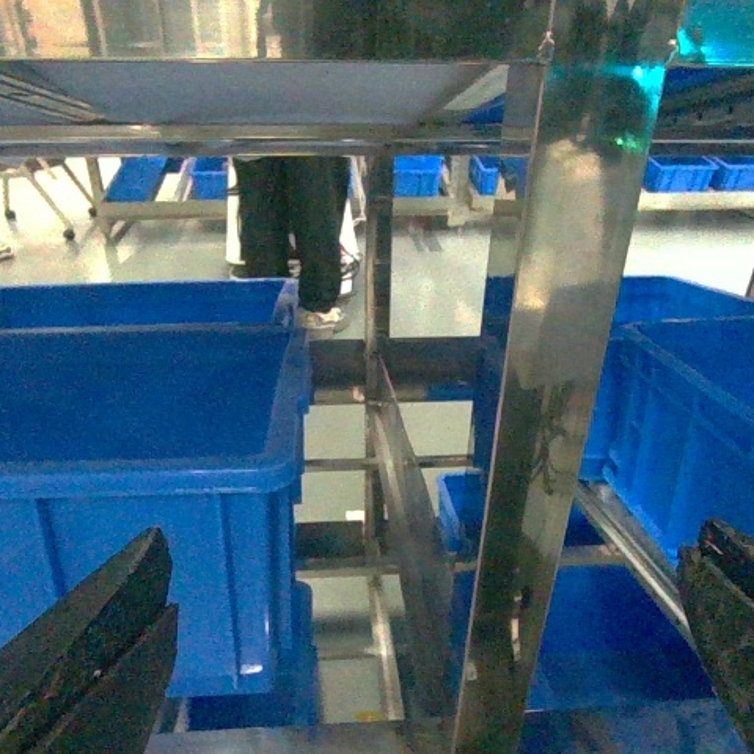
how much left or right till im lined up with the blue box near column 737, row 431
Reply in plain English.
For the blue box near column 737, row 431: 24.2 cm right.

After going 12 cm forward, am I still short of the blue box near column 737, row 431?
yes

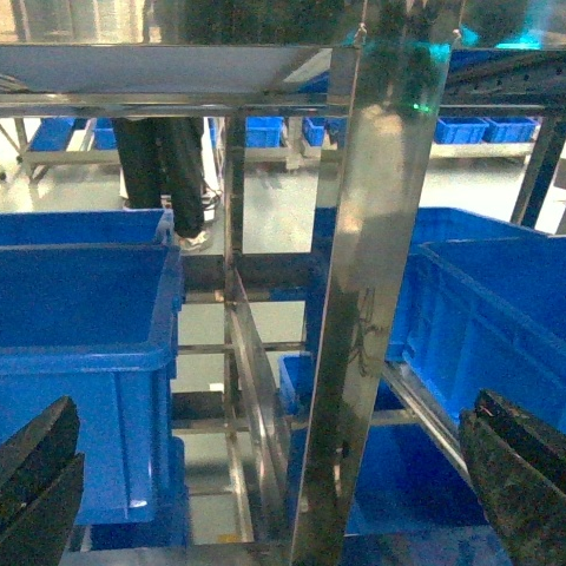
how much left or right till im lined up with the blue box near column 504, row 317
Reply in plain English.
For the blue box near column 504, row 317: 24.0 cm right.

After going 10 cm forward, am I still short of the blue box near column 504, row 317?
yes

